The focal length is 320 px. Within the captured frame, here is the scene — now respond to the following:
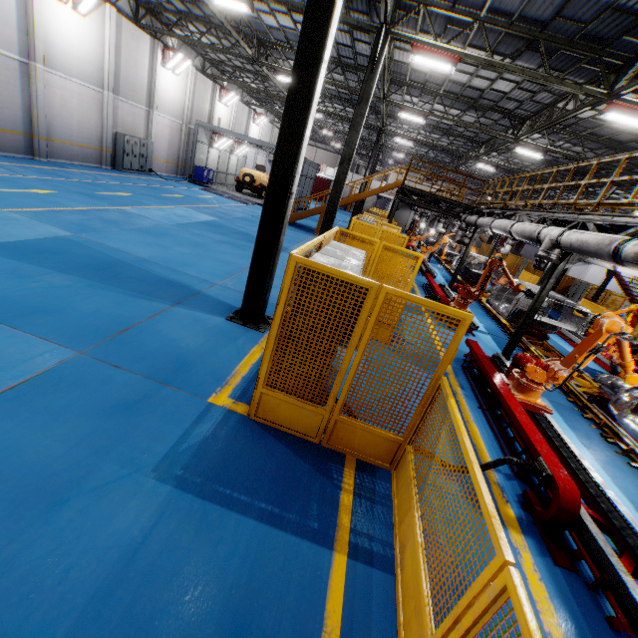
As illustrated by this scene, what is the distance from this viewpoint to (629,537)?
3883 mm

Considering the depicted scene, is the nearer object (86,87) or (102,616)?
(102,616)

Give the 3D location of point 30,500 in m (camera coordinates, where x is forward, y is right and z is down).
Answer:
(2.64, -2.39, 1.50)

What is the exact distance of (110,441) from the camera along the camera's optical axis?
3.33m

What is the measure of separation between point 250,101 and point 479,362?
38.8 metres

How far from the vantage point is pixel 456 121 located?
691 inches

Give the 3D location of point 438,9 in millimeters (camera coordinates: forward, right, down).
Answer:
(10297, 3845, -9991)

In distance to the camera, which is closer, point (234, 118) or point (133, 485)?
point (133, 485)

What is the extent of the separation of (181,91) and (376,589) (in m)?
31.0

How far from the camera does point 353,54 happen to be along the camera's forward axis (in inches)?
634

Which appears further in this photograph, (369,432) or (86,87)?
(86,87)

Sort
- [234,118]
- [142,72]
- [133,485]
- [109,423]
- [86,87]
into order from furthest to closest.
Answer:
[234,118], [142,72], [86,87], [109,423], [133,485]

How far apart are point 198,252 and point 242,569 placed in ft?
29.4

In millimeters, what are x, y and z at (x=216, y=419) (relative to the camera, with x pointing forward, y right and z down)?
(4023, -1289, 1264)

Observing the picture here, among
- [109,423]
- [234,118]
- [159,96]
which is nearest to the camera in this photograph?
[109,423]

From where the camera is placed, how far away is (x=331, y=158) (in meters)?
53.8

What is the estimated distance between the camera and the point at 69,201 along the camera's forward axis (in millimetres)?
10852

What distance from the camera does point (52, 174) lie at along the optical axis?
13812 mm

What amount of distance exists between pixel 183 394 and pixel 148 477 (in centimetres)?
127

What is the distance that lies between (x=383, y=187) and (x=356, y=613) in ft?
63.8

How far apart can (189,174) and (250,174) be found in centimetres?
480

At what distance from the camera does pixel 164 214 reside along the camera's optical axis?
1322 centimetres

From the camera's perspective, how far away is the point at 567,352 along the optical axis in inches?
475
